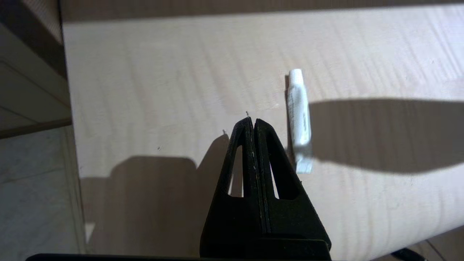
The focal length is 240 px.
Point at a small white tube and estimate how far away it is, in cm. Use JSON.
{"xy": [297, 97], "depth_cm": 16.8}
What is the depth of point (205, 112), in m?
0.16
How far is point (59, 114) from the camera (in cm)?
77.8
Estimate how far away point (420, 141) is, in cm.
19.4
